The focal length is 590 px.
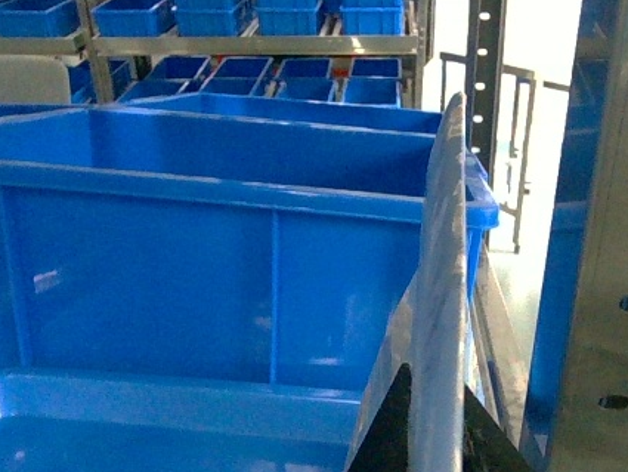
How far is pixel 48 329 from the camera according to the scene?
46.2cm

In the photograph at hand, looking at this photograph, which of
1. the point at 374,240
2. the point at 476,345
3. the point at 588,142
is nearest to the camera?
the point at 588,142

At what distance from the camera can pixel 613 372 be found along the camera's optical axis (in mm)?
235

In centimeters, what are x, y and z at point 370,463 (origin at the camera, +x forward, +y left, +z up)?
(7.3, -0.7, -2.8)

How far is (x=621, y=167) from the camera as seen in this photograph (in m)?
0.20

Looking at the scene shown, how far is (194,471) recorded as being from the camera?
0.40 m

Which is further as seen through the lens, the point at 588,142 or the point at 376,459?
the point at 588,142

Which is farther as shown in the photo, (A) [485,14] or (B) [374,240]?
(A) [485,14]

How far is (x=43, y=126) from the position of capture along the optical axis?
28.00 inches

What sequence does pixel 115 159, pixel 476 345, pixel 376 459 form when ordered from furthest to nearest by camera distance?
pixel 115 159
pixel 476 345
pixel 376 459

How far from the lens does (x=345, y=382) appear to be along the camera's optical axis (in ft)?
1.42

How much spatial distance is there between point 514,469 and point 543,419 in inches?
8.87

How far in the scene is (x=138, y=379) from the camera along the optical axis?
451 mm

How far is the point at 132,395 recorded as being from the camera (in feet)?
1.46

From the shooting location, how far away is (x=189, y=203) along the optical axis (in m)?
0.41

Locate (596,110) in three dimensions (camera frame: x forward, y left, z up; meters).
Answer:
(0.201, -0.100, 0.045)

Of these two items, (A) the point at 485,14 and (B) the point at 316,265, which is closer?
(B) the point at 316,265

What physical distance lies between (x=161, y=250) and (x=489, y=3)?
0.61 metres

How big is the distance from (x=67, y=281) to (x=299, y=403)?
0.616 feet

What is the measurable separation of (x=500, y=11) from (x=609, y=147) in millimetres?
682

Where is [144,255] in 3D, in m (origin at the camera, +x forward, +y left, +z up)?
(0.427, 0.117, -0.014)

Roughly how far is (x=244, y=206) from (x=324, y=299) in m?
0.08

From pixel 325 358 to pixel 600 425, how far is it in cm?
21.5
